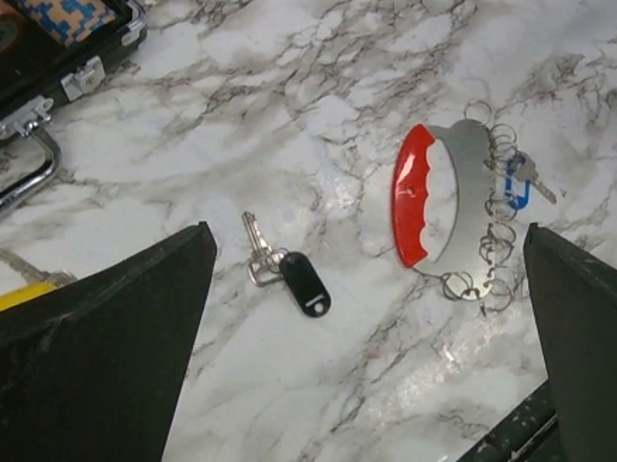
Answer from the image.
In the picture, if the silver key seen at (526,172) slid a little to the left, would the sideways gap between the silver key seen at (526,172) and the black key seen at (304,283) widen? no
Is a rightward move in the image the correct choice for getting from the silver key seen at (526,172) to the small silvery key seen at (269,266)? no
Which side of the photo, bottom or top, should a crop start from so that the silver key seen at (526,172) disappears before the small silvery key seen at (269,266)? top
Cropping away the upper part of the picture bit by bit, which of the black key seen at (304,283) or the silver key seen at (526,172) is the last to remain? the black key
